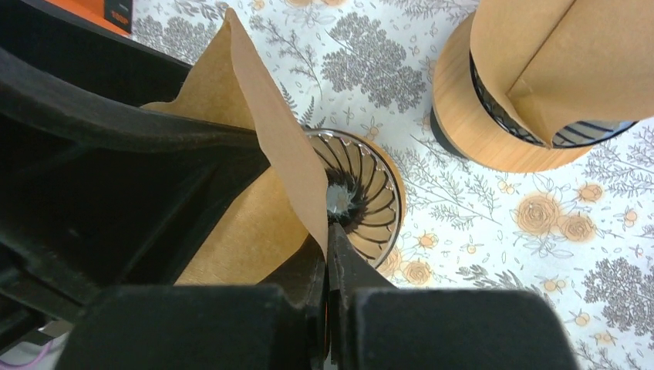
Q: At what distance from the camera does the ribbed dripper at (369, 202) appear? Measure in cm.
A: Roughly 25.6 centimetres.
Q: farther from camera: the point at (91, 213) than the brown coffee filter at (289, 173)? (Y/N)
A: N.
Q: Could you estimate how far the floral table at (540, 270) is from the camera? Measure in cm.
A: About 35.5 centimetres from the camera.
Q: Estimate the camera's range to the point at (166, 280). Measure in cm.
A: It's about 10.8 centimetres away.
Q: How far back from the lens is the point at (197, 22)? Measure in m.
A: Looks like 0.407 metres.
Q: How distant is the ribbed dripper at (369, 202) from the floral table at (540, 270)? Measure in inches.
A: Around 9.1 inches.
